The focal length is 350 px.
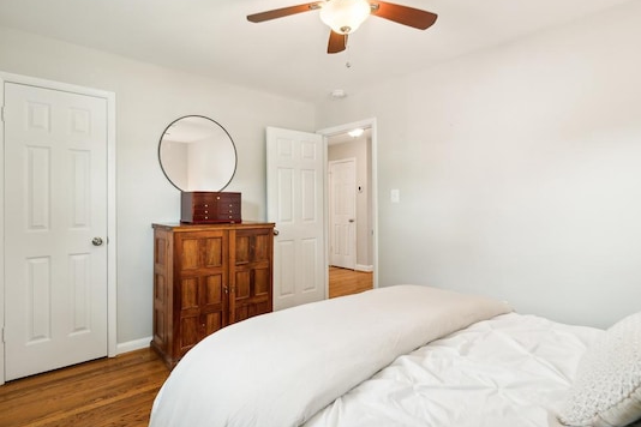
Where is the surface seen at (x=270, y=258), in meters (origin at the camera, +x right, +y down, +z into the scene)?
(-0.44, 0.39, 3.09)

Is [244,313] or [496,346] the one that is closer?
[496,346]

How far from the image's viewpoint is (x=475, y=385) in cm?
104

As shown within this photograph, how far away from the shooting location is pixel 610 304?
2096mm

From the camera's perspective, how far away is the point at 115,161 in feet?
8.99

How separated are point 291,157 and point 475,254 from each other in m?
2.03

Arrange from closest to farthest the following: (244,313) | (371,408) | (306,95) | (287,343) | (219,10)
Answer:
(371,408), (287,343), (219,10), (244,313), (306,95)

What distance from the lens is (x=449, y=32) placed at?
2355mm

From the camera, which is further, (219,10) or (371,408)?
(219,10)

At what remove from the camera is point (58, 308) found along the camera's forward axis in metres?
2.54

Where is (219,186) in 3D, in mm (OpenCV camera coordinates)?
(-965, -262, 3327)

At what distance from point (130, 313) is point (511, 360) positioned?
2.78 meters

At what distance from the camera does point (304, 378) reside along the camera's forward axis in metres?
1.02

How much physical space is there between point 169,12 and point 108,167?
4.17 feet

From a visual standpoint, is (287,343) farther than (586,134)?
No

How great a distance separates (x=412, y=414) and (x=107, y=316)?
2.64 meters

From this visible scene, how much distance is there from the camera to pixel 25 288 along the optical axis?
242cm

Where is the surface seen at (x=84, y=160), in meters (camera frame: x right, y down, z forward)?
(-1.75, -0.40, 2.60)

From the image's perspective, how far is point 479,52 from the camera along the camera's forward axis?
2624 millimetres

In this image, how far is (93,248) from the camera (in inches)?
105

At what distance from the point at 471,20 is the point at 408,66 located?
30.7 inches

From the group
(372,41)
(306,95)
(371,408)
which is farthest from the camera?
(306,95)

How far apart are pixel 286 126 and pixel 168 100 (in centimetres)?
125
